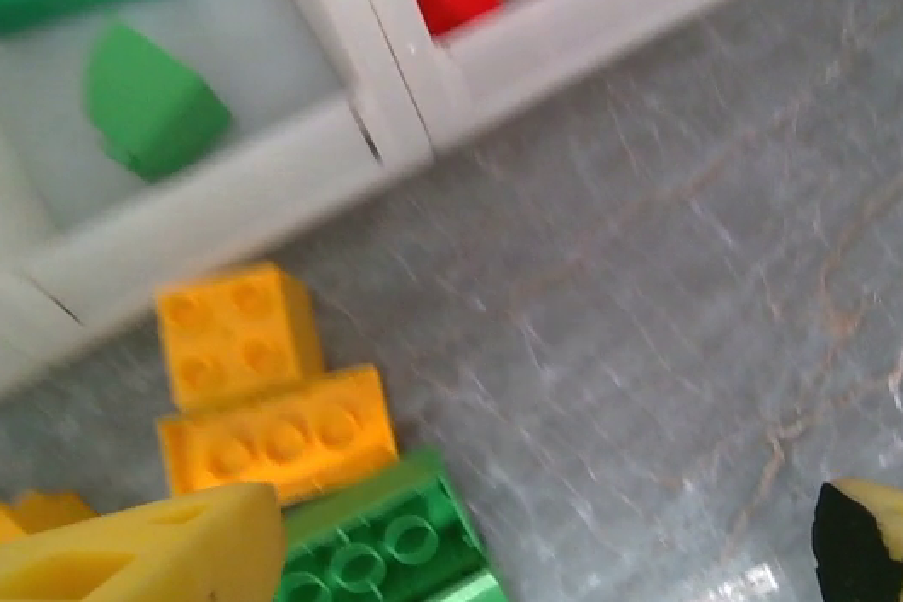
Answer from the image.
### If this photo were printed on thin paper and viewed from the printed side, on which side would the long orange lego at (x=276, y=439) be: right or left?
left

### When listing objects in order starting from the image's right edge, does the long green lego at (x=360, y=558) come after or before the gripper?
after

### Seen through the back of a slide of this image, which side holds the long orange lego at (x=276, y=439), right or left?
right

